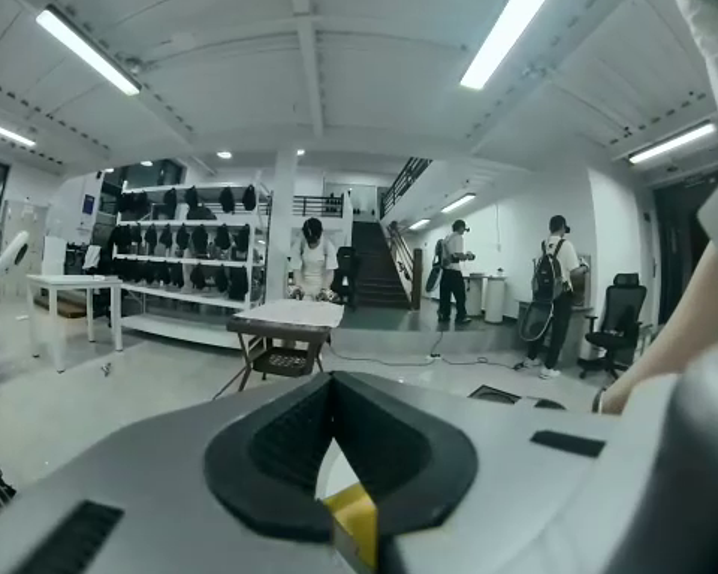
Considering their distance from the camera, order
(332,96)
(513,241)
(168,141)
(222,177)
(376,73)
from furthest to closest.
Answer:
(222,177), (513,241), (168,141), (332,96), (376,73)

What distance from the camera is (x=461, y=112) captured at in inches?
80.05

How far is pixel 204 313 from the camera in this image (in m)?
2.750

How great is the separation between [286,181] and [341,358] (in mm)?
2179

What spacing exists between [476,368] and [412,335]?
32.96 inches

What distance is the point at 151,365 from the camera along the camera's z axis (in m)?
1.501

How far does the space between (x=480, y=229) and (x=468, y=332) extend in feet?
7.583

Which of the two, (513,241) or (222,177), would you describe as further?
(222,177)

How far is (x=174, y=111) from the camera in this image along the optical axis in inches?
64.09

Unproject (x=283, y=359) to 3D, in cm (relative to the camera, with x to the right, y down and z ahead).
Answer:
(-53.1, 53.6, 155.3)

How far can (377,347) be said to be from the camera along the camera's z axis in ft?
9.189

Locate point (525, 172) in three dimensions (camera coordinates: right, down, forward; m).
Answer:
(2.533, -1.585, 2.756)

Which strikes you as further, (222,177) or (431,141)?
(222,177)

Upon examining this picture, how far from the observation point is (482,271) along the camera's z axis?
4.202m

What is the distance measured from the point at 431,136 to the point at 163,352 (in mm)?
4071

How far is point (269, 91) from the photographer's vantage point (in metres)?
1.673

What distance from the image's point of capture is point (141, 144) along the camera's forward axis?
6.731 feet

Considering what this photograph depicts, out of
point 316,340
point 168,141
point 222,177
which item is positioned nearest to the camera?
point 316,340

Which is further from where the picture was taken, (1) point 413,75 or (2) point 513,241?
(2) point 513,241

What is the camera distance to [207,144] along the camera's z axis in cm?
224.4

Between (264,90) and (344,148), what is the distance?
1.172m

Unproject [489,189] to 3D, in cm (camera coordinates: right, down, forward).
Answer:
(252.8, -176.3, 379.8)

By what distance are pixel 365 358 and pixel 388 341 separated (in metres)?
0.367
